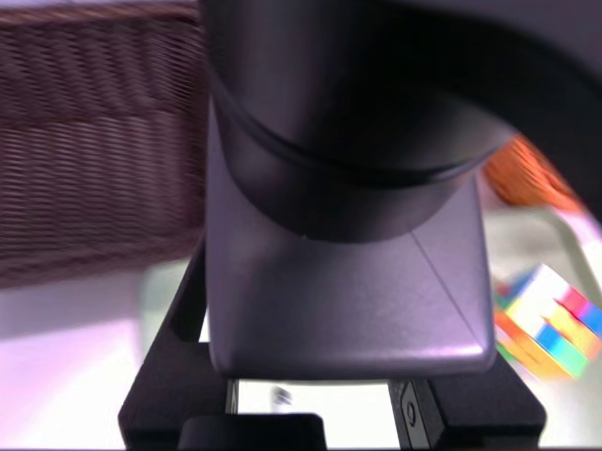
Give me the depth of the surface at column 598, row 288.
39.0 cm from the camera.

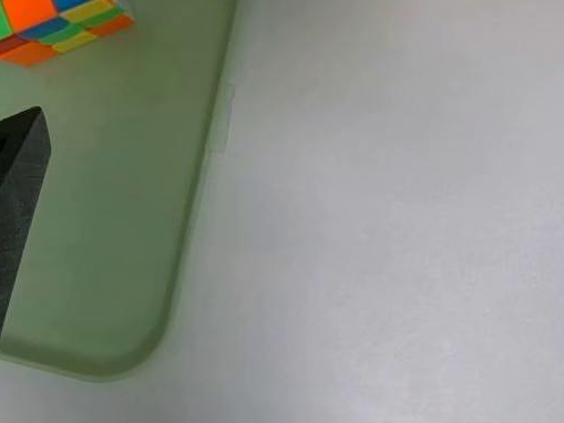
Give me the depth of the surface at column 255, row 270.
32.7 cm from the camera.

